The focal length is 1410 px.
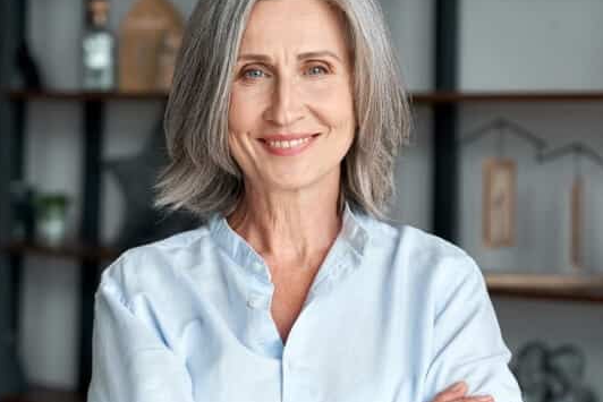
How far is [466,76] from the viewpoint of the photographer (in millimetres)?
4046

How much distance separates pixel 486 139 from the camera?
157 inches

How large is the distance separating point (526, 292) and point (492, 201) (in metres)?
0.35

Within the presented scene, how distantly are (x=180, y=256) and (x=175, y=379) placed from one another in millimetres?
192

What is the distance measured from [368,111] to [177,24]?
8.88 ft

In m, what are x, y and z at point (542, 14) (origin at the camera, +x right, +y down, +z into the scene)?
(0.66, -0.52, 3.91)

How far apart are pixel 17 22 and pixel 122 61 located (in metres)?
0.60

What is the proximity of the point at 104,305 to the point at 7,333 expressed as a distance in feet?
9.87

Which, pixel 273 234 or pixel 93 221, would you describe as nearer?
pixel 273 234

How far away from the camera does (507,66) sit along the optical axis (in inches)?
156

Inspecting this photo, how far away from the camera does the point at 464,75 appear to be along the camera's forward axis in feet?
13.3

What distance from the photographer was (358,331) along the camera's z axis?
1.77m

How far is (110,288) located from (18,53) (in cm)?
305

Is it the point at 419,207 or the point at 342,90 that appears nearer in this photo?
the point at 342,90

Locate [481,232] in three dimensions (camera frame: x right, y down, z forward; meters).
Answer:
(0.51, 0.09, 4.02)

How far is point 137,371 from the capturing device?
172 cm

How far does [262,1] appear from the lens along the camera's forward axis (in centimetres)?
173

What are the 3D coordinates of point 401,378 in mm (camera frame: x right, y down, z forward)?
(125, 221, 1752)

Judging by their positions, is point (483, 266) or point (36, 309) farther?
point (36, 309)

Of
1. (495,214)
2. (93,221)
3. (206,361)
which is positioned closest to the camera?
(206,361)

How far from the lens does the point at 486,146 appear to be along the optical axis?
13.1 ft

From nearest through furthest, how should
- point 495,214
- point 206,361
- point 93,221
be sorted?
point 206,361 < point 495,214 < point 93,221

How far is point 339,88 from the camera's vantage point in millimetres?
1776
